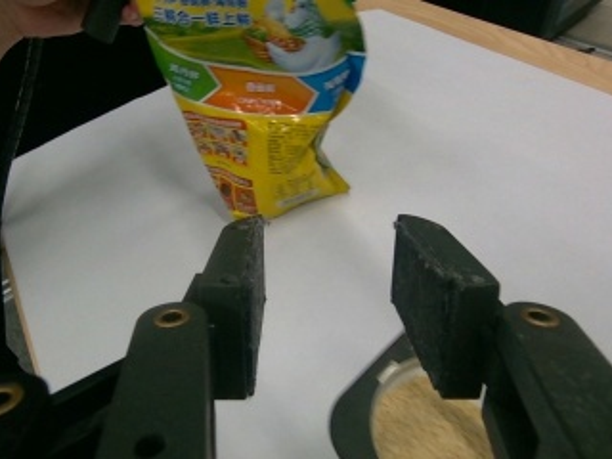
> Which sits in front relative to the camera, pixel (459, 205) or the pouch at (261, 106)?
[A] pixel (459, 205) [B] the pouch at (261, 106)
[B] the pouch at (261, 106)
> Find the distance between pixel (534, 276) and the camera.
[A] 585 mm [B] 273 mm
[B] 273 mm
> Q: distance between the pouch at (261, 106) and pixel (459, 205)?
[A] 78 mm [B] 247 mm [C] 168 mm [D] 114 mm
[C] 168 mm
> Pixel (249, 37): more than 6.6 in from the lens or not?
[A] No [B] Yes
[B] Yes
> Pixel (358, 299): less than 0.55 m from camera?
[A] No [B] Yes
[B] Yes
